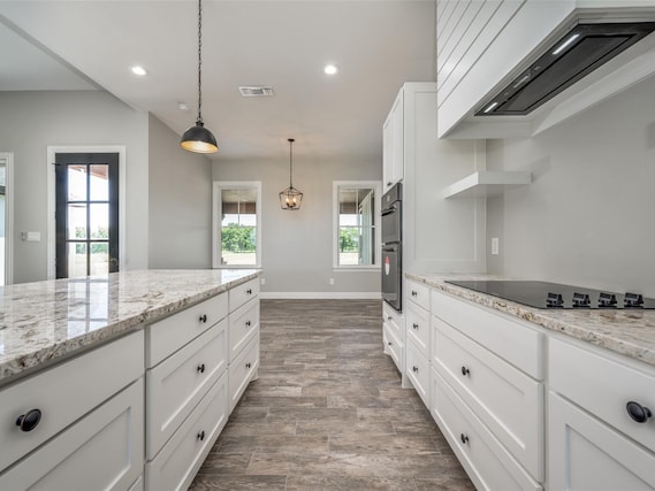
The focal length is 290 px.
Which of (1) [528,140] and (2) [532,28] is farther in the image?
(1) [528,140]

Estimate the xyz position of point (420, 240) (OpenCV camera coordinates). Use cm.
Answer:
(72, -3, 225)

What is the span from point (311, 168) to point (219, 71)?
3.09 metres

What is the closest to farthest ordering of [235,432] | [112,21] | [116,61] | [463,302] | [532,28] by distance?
1. [532,28]
2. [463,302]
3. [235,432]
4. [112,21]
5. [116,61]

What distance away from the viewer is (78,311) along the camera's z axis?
2.76 feet

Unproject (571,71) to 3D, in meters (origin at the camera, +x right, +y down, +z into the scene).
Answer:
(0.97, -0.69, 1.16)

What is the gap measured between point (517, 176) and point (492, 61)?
79cm

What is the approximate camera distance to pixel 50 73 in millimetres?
3192

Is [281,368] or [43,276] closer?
[281,368]

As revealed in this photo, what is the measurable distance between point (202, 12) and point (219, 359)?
2.44 metres

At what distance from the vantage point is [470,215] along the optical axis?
2257 mm

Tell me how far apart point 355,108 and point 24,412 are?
3846mm

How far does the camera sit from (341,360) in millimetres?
2683

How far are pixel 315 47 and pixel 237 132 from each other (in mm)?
2302

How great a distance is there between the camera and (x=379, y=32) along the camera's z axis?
2.36 meters

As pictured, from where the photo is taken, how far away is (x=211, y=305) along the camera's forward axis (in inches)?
54.0

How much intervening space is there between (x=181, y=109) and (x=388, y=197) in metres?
2.93

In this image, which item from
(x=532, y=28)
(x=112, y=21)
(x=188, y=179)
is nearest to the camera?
(x=532, y=28)

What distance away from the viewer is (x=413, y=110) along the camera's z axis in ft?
7.34

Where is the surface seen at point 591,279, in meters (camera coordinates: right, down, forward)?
(1.21, 0.16, 1.36)

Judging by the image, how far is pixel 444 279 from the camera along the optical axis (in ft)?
5.66

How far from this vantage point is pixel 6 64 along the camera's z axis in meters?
3.01

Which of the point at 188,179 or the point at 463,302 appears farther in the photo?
the point at 188,179
